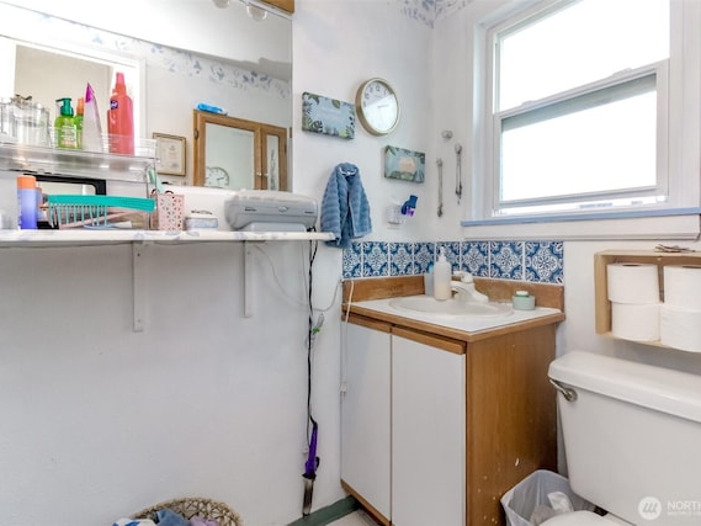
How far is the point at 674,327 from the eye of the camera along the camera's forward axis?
942 mm

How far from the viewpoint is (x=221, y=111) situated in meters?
1.26

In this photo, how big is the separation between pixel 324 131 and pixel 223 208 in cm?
53

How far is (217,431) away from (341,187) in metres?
1.03

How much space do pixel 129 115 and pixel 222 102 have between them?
33cm

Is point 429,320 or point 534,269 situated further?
point 534,269

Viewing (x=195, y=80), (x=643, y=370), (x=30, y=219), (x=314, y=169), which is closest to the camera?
(x=30, y=219)

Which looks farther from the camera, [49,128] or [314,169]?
[314,169]

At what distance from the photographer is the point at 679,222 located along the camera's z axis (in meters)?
1.05

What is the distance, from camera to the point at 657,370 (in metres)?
0.99

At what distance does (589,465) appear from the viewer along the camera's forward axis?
39.6 inches

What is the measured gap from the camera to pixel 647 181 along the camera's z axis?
3.89 ft

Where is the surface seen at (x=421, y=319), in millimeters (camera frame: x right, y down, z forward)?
(236, 186, 1160)

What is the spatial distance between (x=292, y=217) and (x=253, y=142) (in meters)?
0.38

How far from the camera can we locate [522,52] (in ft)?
5.18

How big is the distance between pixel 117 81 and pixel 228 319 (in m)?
0.81

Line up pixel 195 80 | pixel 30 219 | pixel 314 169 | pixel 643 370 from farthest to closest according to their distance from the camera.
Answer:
1. pixel 314 169
2. pixel 195 80
3. pixel 643 370
4. pixel 30 219

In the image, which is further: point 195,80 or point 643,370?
point 195,80

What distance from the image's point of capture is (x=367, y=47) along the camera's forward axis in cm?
161

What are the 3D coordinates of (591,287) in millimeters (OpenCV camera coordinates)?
(857, 87, 1237)

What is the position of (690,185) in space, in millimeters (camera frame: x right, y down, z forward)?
(1038, -237, 1059)

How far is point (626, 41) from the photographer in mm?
1243

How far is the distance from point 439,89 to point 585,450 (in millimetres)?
1676
